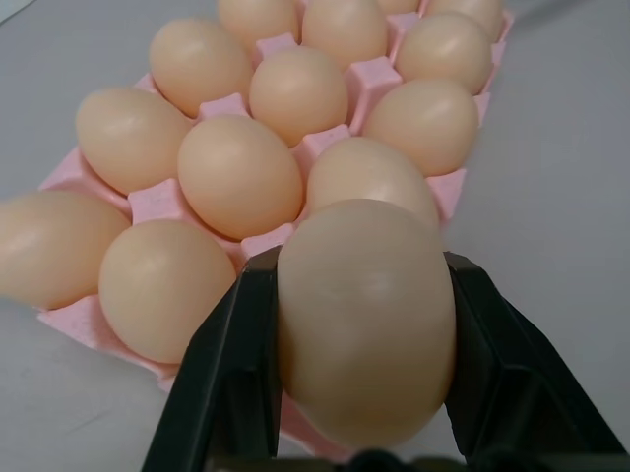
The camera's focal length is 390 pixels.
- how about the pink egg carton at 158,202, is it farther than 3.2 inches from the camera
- Yes
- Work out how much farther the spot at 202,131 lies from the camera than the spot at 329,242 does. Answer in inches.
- 1.8 inches
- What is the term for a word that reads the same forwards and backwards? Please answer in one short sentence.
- Such a word is called a palindrome.
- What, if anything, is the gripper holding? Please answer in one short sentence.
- The gripper is holding an egg.
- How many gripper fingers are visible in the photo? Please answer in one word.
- Two
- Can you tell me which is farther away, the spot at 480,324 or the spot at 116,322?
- The spot at 116,322
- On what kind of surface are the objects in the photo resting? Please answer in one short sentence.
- They are resting on a plain grey surface.
